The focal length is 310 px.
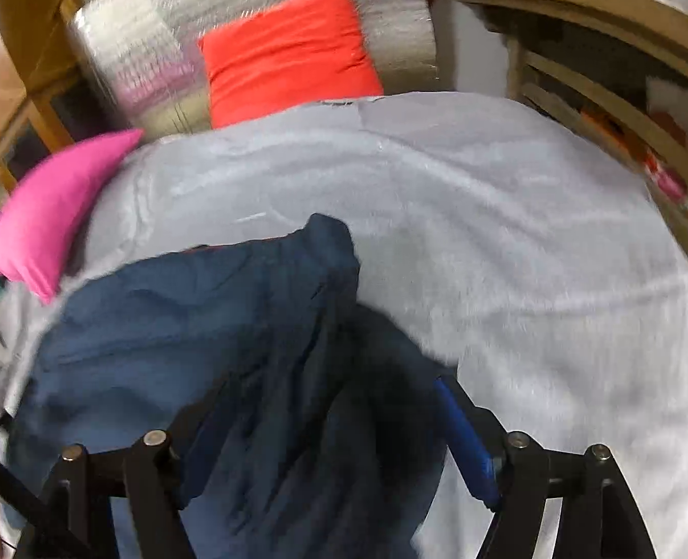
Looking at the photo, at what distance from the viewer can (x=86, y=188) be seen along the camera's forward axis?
1.414ft

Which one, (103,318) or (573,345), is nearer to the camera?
(573,345)

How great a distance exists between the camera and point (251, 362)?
7.13 inches

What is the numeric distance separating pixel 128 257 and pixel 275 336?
0.41m

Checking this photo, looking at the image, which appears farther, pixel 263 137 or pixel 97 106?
pixel 97 106

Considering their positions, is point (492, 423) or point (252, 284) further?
point (252, 284)

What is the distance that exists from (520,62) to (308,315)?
931 mm

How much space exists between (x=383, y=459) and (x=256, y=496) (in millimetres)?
71

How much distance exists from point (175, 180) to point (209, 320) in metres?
0.42

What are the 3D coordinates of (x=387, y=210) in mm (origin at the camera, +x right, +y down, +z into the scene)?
(45, -72, 321)

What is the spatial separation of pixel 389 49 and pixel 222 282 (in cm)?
76.4

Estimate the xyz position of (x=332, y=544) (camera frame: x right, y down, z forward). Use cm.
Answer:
(-0.4, 12.6, 10.9)

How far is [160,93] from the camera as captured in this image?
0.72m

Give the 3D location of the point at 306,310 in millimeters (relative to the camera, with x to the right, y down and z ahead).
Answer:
(-24, 20, 197)

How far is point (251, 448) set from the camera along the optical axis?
0.14 meters

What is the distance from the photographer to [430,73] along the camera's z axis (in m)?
0.70

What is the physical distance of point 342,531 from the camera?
0.11 meters

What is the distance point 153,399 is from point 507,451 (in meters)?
0.21

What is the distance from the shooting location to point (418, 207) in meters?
0.31

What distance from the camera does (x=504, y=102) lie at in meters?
0.44

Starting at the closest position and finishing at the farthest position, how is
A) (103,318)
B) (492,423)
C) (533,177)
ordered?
(492,423) → (103,318) → (533,177)

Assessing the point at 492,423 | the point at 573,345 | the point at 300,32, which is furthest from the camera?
the point at 300,32

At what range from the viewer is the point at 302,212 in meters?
0.35
